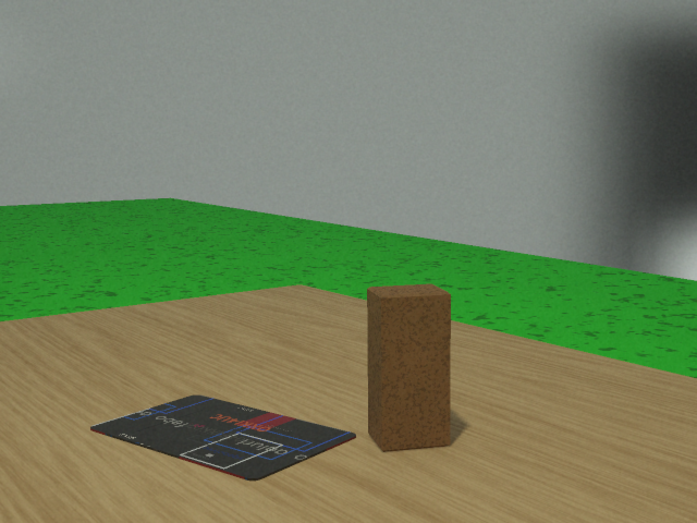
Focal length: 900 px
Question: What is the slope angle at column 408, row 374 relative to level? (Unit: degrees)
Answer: 90

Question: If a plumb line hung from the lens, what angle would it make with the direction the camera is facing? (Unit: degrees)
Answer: 82

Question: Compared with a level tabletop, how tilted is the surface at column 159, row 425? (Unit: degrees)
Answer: 0

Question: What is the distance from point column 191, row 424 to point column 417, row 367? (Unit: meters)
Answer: 0.09

